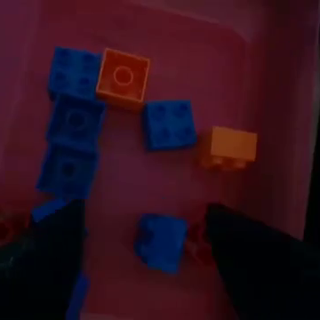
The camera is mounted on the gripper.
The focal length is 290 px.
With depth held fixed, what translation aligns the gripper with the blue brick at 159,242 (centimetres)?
1.3 cm to the right and 5.2 cm down
